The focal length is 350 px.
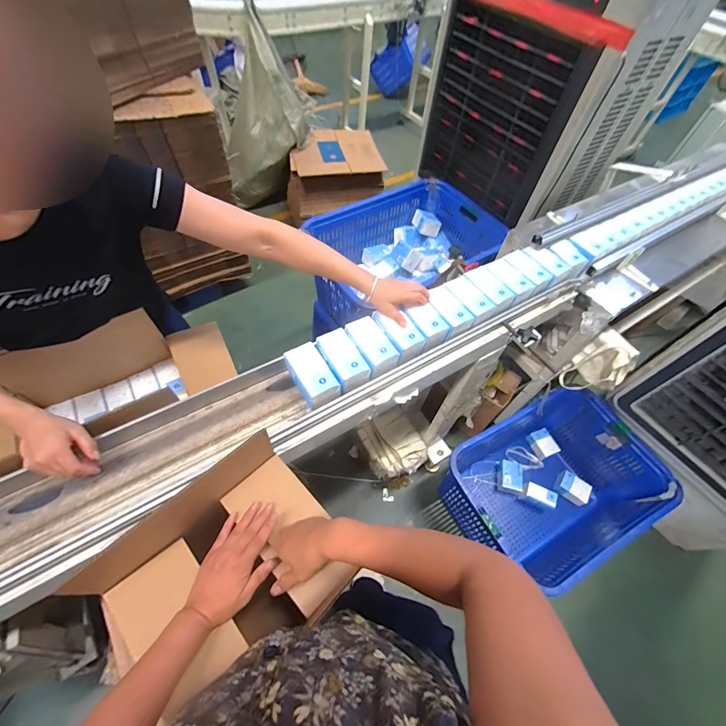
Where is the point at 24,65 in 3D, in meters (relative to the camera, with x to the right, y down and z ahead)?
(-0.392, -0.345, 0.405)

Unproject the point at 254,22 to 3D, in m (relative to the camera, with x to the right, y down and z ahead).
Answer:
(-0.625, -1.967, 2.015)

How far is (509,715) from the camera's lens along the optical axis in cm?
19.7

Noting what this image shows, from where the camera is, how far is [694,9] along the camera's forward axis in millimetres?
981

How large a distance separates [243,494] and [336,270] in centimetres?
46.5

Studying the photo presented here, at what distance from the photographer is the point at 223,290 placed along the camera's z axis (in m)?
1.999

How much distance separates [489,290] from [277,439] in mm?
602

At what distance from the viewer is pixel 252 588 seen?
52.9 cm

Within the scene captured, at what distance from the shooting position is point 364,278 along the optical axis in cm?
74.4

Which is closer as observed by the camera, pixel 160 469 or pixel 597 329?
pixel 160 469

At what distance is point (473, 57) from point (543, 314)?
1.023 metres

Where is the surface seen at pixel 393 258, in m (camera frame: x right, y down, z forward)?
(0.136, -0.464, 1.554)

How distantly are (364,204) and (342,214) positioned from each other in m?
0.117

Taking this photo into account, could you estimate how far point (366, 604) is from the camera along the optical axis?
22.56 inches

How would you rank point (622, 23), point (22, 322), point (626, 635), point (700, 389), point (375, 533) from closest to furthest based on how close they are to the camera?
point (375, 533)
point (22, 322)
point (622, 23)
point (700, 389)
point (626, 635)

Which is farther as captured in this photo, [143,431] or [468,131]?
[468,131]

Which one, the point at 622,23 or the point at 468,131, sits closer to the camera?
the point at 622,23

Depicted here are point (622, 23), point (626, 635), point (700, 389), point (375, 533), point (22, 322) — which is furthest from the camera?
point (626, 635)

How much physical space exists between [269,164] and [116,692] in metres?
2.607

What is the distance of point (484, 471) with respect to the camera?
159.1 cm

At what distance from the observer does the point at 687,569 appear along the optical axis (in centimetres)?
139.4

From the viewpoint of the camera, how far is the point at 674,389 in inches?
47.08

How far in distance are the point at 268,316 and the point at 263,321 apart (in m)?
0.045
